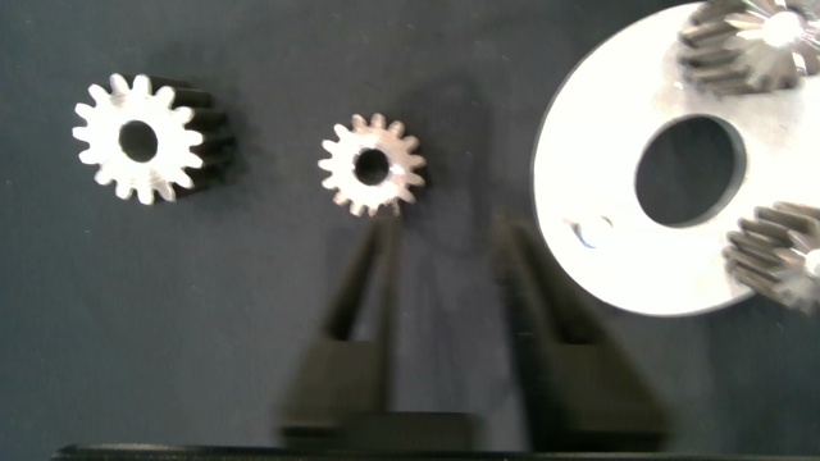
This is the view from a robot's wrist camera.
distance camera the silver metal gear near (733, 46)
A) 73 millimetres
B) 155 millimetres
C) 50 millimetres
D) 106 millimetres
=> B
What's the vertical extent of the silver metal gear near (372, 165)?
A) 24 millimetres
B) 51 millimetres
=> A
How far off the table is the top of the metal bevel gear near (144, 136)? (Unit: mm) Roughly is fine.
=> 31 millimetres
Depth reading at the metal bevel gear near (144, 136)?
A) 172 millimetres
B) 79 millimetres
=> A
